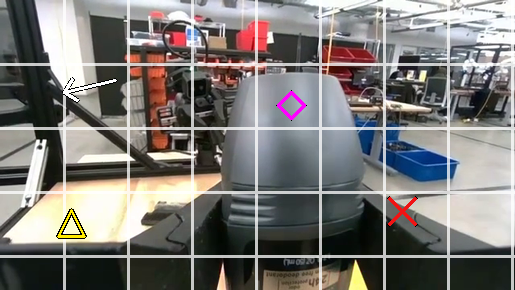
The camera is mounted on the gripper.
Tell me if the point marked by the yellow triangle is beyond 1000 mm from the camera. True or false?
False
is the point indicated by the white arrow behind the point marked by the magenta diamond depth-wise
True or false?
True
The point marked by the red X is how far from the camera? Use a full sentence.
By my estimate, the point marked by the red X is 74 mm from the camera.
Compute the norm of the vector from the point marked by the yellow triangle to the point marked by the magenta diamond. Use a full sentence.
The vector from the point marked by the yellow triangle to the point marked by the magenta diamond has a length of 580 mm.
